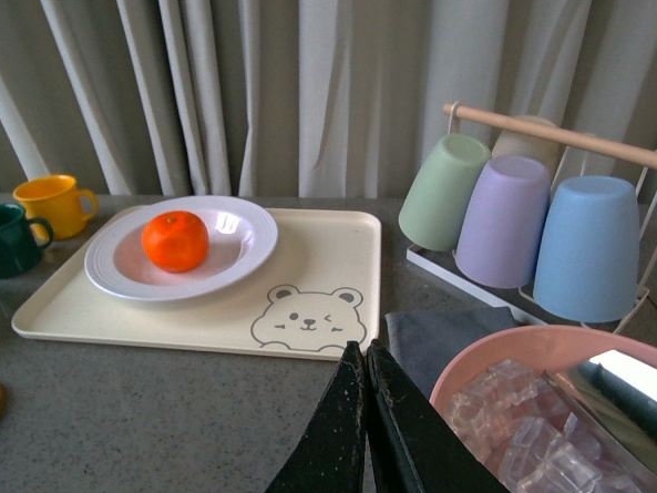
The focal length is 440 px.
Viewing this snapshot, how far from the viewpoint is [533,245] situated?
0.38 m

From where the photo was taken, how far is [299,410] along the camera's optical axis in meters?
0.35

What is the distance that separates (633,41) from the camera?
20.44 inches

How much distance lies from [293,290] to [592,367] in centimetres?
29.2

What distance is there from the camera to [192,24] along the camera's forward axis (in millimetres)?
550

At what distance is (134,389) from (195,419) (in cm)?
7.0

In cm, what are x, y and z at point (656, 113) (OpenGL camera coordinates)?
(43.8, 17.8, -58.6)

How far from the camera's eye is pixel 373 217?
594 mm

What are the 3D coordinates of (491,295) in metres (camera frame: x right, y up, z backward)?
(0.168, -0.050, -0.453)

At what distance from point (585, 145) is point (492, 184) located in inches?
4.13

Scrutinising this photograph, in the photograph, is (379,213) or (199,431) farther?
(379,213)

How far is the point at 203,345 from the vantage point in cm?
40.5

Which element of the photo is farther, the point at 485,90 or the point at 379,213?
the point at 379,213

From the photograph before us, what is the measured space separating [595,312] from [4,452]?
0.47m

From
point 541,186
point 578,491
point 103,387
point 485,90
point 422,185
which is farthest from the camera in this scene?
point 485,90

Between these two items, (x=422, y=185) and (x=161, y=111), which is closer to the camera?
(x=422, y=185)

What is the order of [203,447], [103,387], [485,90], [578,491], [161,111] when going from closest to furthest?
[578,491], [203,447], [103,387], [485,90], [161,111]

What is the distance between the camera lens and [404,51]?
1.875 ft

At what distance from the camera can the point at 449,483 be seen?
6.0 centimetres

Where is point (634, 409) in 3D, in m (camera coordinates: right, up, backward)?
(0.193, -0.103, -0.273)

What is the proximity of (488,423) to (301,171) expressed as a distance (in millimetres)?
472

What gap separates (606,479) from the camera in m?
0.24

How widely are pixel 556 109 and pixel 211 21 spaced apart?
0.45 meters
